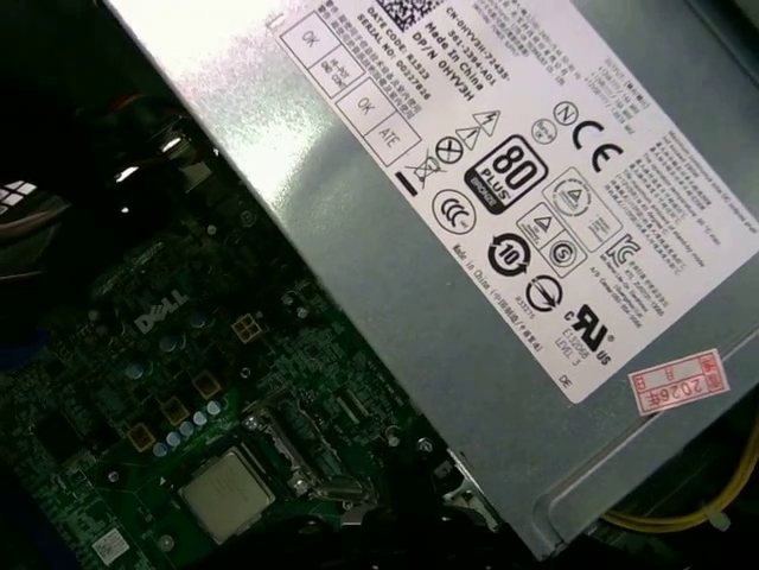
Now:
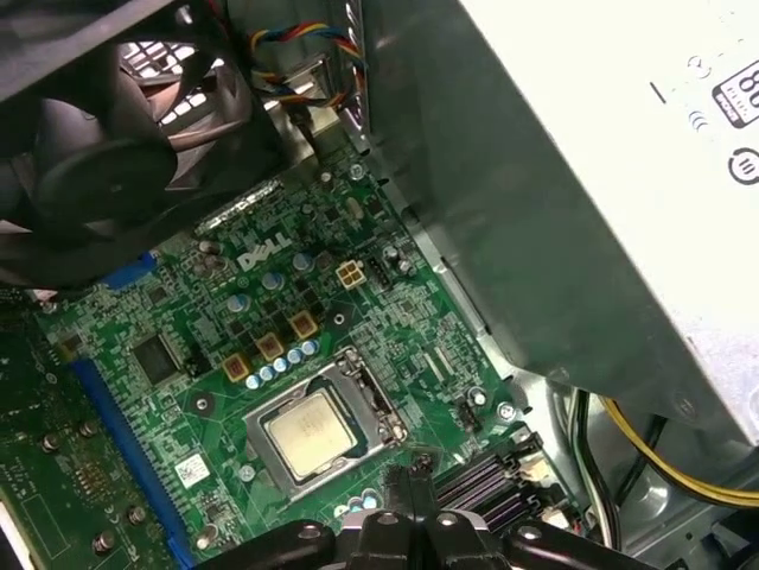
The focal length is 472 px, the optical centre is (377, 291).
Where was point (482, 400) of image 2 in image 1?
[396, 442]
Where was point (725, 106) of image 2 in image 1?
[481, 190]
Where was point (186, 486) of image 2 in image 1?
[107, 563]
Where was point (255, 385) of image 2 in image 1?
[163, 452]
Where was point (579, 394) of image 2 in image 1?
hidden
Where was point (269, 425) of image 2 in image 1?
[183, 491]
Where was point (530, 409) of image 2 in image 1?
hidden
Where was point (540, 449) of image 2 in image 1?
[462, 483]
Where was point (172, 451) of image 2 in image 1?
[88, 529]
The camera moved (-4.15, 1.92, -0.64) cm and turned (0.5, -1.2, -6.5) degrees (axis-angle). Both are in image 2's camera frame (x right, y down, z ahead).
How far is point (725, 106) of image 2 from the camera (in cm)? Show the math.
In image 1: (481, 190)
Lens distortion: small
With the camera's turn undone = (481, 190) rotated by (-0.5, 1.2, 6.5) degrees = (502, 207)
Parallax in x = 502 - 725 = -223 px
Pixels from centre = 502 - 377 = 125 px
Depth = (focal length * move right - pixels from centre * move ahead) / parallax = (472 * (-4.15) - 125 * (-0.64)) / (-223) = (-1958.8 - (-80)) / (-223) = -1878.8 / (-223) = 8.4 cm
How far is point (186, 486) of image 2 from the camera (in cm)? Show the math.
In image 1: (107, 563)
Lens distortion: small
With the camera's turn undone = (107, 563) rotated by (-0.5, 1.2, 6.5) degrees = (90, 534)
Parallax in x = 90 - 186 = -96 px
Pixels from centre = 90 - 377 = -287 px
Depth = (focal length * move right - pixels from centre * move ahead) / parallax = (472 * (-4.15) - (-287) * (-0.64)) / (-96) = (-1958.8 - 183.68) / (-96) = -2142.48 / (-96) = 22.3 cm
